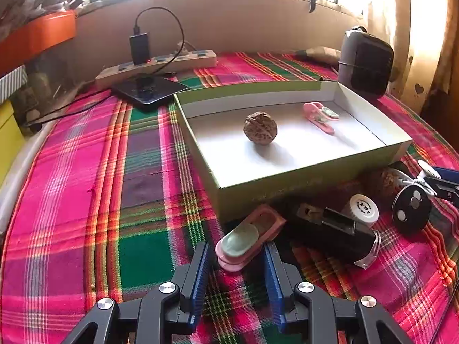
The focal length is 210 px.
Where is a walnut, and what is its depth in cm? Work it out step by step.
Pixel: (261, 128)
Edges: (248, 116), (272, 140)
Size in the image = √((272 − 248)² + (140 − 116)²) = 34 px
Real size ≈ 3.1 cm
Depth = focal length × real size / size in the image = 210 × 3.1 / 34 = 19.1 cm
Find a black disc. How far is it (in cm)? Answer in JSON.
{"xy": [410, 211], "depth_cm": 13.4}
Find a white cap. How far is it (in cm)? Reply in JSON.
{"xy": [361, 208], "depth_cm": 13.4}
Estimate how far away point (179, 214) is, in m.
0.15
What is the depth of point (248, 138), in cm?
20.5
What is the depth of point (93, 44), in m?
0.34
